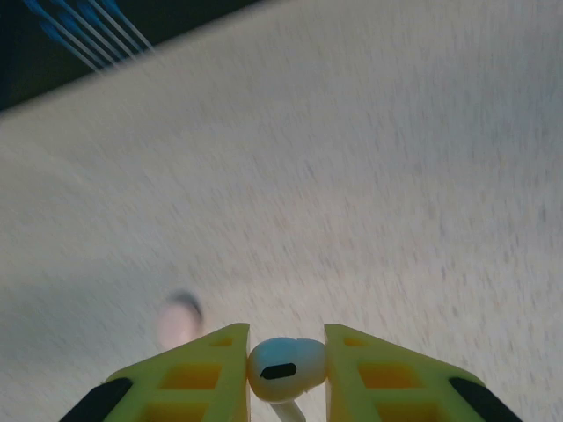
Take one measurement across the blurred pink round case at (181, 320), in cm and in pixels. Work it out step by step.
Physical size ≈ 4.4 cm
Edges: (157, 320), (201, 320)
Size in the image = 201 − 157 = 44 px
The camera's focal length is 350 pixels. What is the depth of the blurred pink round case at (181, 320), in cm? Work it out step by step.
Distance = focal length × physical size ÷ size in the image = 350 × 4.4 ÷ 44 = 35.0 cm
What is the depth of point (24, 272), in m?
0.480
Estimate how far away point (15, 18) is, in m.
0.469
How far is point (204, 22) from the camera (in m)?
0.485
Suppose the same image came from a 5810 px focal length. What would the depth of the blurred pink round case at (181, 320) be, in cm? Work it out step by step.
Distance = focal length × physical size ÷ size in the image = 5810 × 4.4 ÷ 44 = 581.0 cm
